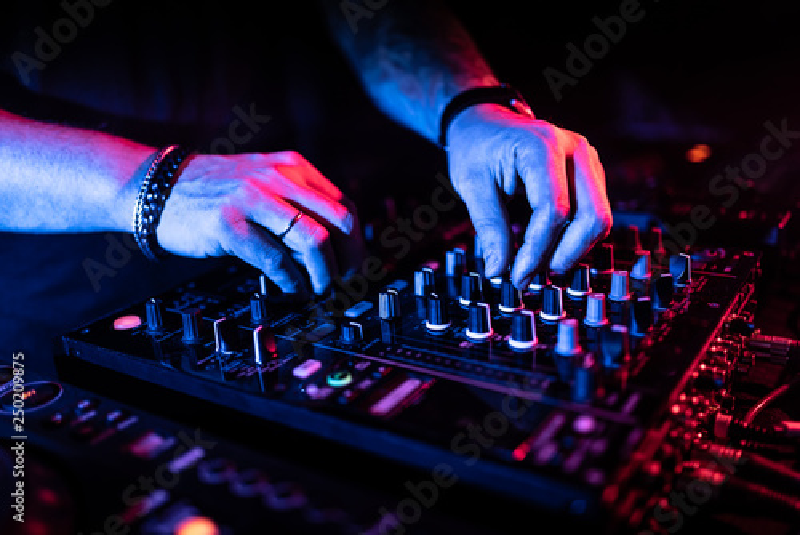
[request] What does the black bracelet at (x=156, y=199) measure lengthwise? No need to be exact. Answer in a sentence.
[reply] The maximum extent of the black bracelet at (x=156, y=199) is roughly 6 cm.
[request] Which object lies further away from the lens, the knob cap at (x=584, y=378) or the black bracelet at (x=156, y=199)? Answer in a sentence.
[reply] Of the knob cap at (x=584, y=378) and the black bracelet at (x=156, y=199), the one sitting further away is the black bracelet.
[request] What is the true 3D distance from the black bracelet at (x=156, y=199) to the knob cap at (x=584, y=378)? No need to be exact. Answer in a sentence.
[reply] The black bracelet at (x=156, y=199) and the knob cap at (x=584, y=378) are 26 cm apart.
